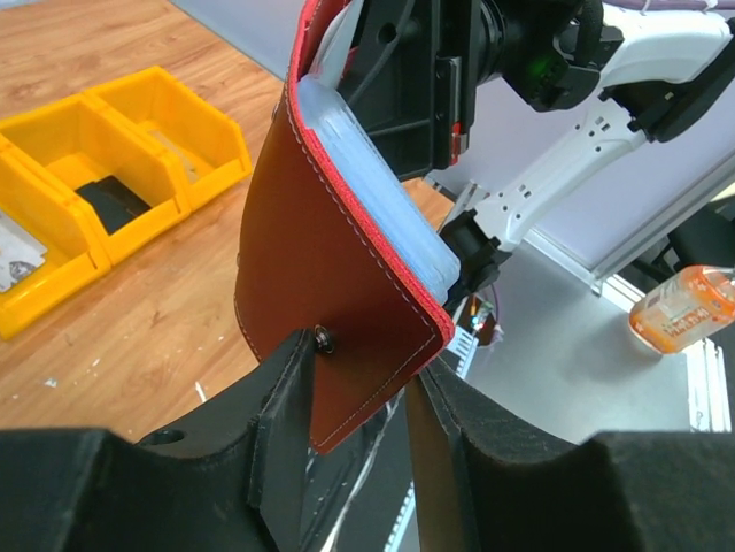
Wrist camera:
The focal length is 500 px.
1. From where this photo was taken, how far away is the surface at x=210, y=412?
8.8 cm.
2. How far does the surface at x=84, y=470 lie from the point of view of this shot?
3.3 cm.
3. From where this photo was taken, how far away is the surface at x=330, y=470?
50.9 cm.
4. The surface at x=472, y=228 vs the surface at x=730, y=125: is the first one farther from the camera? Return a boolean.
False
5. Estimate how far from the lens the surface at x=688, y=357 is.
89.7 cm.
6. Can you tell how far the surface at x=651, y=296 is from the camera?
84.3 cm.
